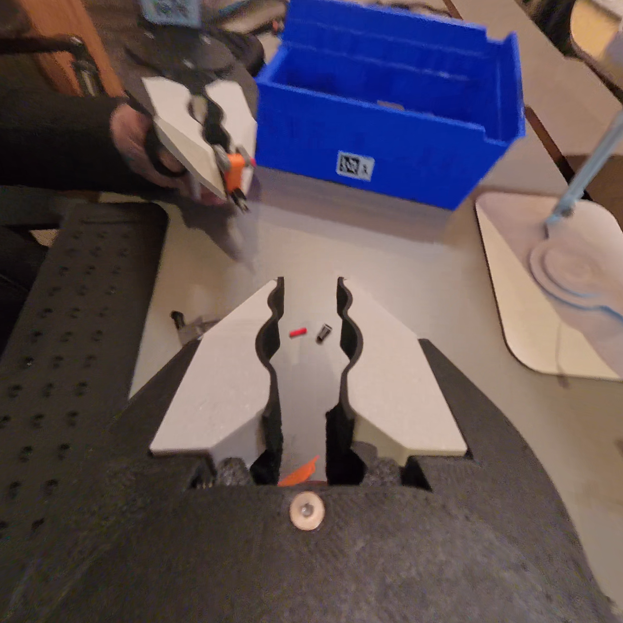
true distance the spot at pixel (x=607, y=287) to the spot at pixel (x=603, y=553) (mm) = 239
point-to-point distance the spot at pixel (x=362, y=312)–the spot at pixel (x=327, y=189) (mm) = 295
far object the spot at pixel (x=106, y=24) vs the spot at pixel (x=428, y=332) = spot at pixel (x=106, y=24)
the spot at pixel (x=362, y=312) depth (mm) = 106
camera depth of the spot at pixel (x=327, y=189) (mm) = 359
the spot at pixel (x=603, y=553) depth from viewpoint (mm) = 210
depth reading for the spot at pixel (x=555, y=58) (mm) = 544
